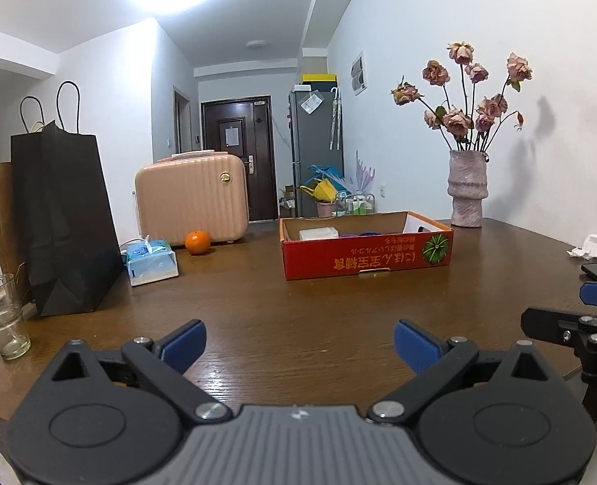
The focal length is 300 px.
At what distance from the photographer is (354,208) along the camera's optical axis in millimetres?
2278

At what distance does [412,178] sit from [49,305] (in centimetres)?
178.3

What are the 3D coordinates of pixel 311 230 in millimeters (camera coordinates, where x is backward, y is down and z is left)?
(-700, -27, -30)

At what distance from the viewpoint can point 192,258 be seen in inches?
27.53

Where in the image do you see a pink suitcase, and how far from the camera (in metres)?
[192, 198], 0.754 metres

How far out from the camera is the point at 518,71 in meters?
0.548

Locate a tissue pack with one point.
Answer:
(151, 261)

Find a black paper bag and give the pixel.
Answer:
(65, 224)

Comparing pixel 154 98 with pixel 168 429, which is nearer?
pixel 168 429

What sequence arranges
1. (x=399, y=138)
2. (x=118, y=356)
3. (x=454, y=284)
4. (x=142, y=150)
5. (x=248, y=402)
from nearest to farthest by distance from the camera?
(x=118, y=356), (x=248, y=402), (x=454, y=284), (x=399, y=138), (x=142, y=150)

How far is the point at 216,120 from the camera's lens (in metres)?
4.673

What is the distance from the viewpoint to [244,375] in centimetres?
28.3

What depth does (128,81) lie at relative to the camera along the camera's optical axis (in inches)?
95.30

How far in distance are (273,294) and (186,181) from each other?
441 millimetres

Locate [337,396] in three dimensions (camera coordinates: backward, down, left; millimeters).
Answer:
(-246, 138, -35)

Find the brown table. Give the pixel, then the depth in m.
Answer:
(303, 309), 0.417 m

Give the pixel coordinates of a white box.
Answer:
(318,234)

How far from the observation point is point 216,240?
792 millimetres

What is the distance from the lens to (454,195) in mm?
852

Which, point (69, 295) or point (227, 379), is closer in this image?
point (227, 379)

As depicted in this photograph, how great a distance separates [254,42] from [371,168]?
2665mm

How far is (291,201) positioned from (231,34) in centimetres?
245.4

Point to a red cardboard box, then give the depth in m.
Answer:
(367,255), 0.521 m
